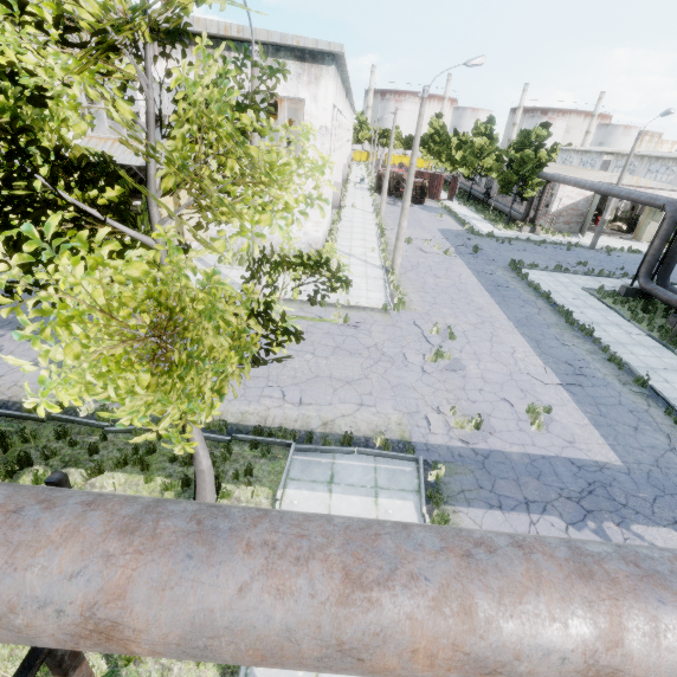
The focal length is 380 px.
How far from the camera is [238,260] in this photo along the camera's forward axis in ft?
65.6

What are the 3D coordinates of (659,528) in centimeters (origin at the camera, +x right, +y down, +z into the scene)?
(701, 414, 815)

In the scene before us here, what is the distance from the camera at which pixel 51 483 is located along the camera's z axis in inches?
78.5

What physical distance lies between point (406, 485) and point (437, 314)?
33.2 feet

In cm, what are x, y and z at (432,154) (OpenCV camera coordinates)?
(1565, -3053, 6270)

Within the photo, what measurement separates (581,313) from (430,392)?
12196mm

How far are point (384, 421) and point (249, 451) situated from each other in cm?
366

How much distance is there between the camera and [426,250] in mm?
26533

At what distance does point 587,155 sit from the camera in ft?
226

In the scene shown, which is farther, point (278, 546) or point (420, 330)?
point (420, 330)

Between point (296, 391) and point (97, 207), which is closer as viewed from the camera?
point (97, 207)

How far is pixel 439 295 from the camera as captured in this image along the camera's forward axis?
760 inches

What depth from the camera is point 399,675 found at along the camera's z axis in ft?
4.72

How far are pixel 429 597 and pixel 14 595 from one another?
1.54m

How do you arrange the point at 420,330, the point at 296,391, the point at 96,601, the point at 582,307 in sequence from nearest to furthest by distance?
1. the point at 96,601
2. the point at 296,391
3. the point at 420,330
4. the point at 582,307

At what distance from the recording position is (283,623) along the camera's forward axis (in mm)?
1402

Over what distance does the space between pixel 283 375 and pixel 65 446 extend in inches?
222

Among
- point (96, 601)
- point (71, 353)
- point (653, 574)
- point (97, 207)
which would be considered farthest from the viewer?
point (97, 207)

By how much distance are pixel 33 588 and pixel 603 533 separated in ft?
32.4

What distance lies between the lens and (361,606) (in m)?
1.42

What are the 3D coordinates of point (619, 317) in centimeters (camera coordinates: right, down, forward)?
(1418, -105, 1891)

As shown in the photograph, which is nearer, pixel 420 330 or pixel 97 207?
pixel 97 207

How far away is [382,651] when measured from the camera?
4.60 ft
